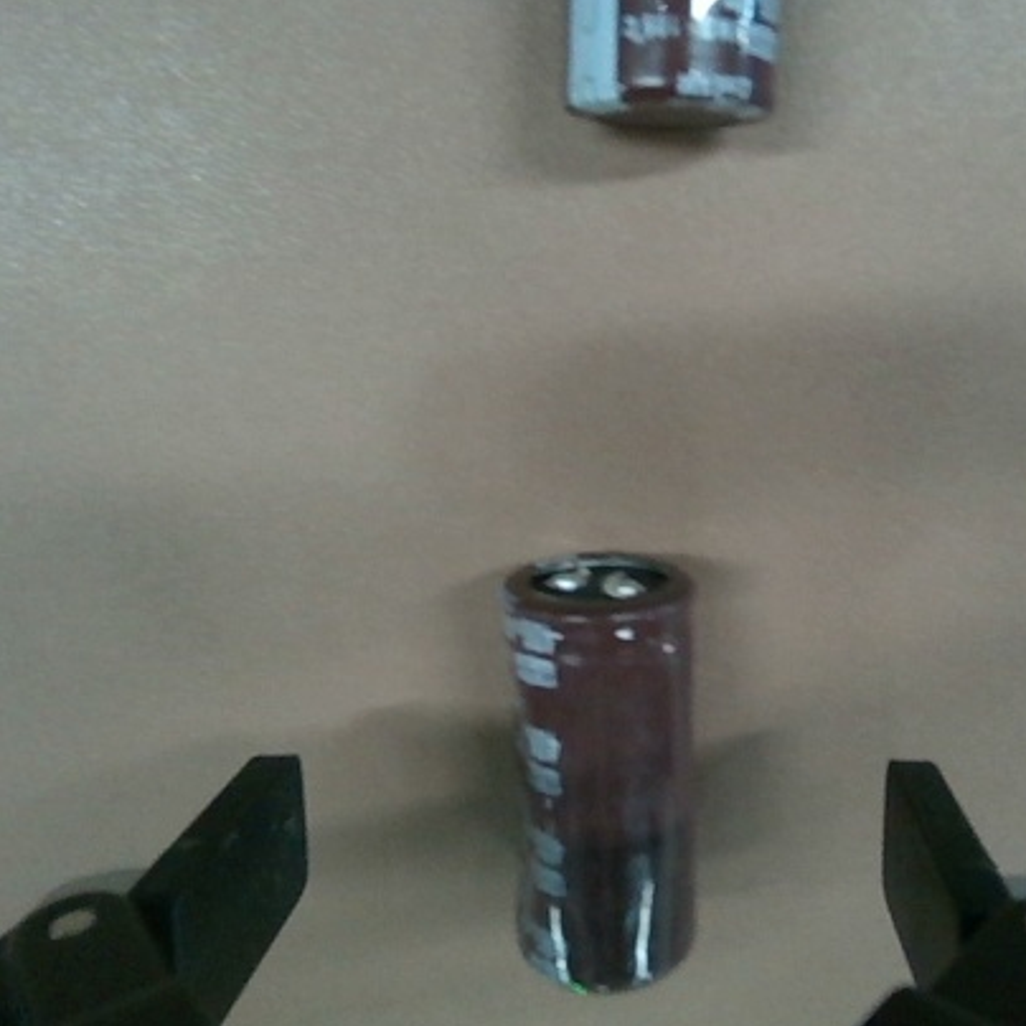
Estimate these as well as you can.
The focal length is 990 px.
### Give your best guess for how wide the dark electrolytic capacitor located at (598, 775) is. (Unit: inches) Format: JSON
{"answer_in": 1.0}

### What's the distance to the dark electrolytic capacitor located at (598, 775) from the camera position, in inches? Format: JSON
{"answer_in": 5.6}

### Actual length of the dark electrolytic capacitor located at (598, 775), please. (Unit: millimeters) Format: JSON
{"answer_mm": 66}

